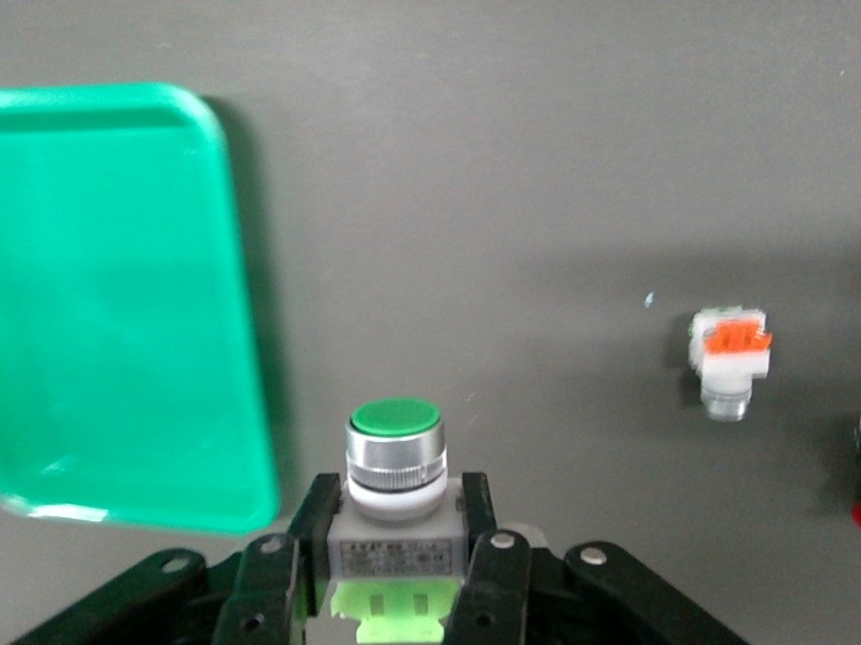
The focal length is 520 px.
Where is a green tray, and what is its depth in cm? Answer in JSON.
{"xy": [132, 415], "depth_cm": 42.5}
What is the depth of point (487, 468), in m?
0.389
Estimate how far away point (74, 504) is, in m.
0.436
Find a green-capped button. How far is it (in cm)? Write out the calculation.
Pixel: (386, 417)
Opposite edges: (351, 417), (439, 417)
Size in pixels = 439 − 351 = 88 px
Physical size ≈ 2.4 cm
Depth = focal length × physical size / size in pixels = 520 × 2.4 / 88 = 14.2 cm
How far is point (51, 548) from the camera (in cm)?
49.7
